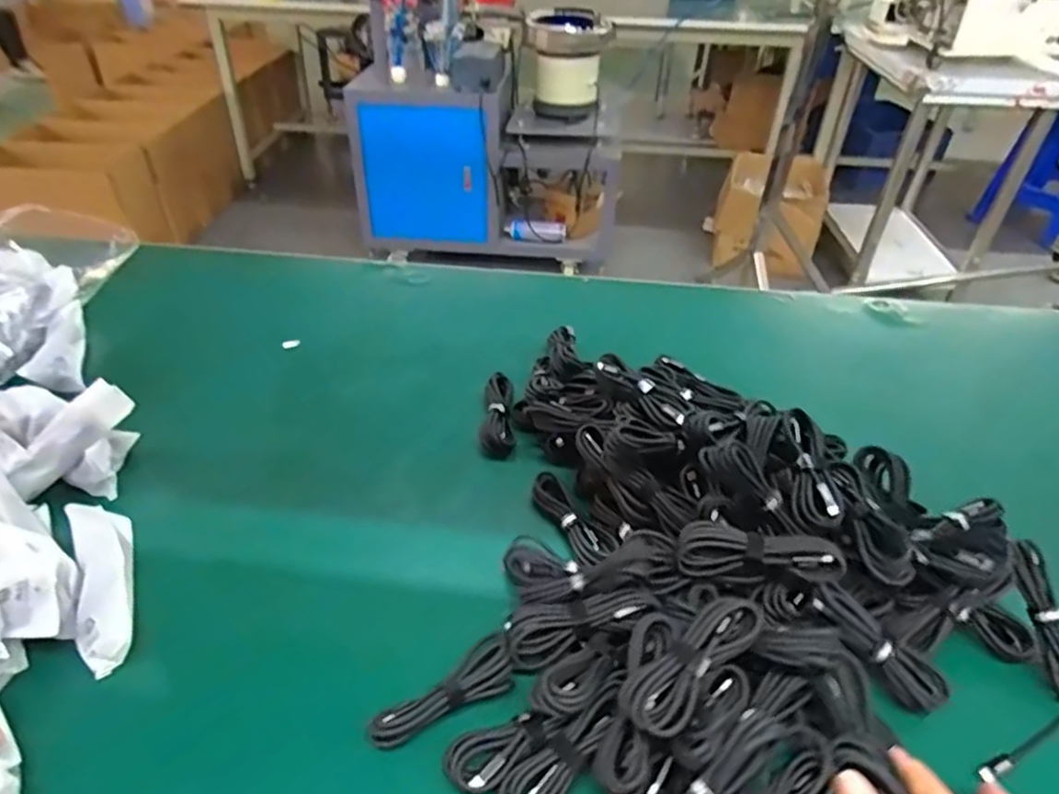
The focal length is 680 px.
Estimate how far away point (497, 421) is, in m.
0.688
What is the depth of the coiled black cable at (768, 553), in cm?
48.6
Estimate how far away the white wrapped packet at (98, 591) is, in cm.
53.6
